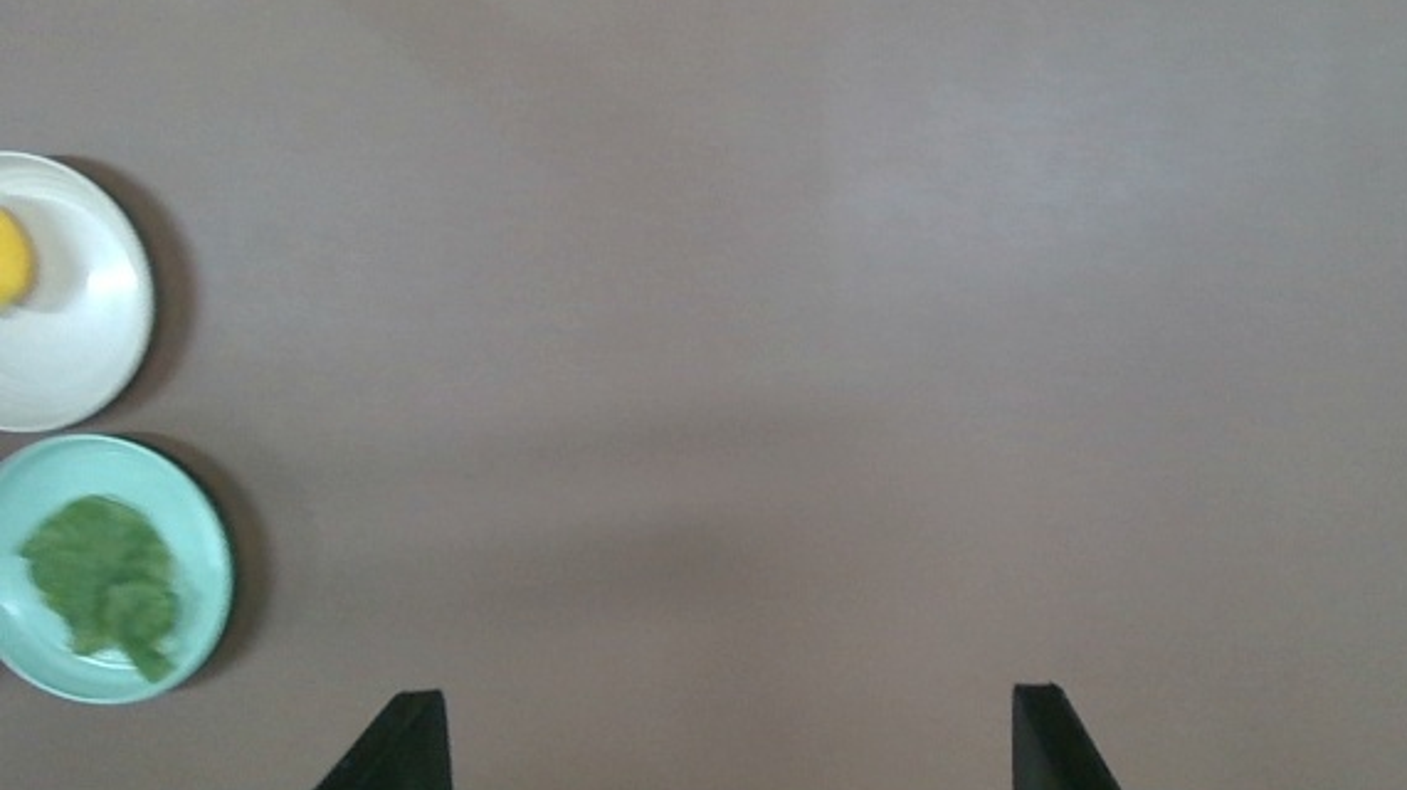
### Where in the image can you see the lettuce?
x=107, y=571

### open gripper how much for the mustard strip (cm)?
Can't see any mustard strip.

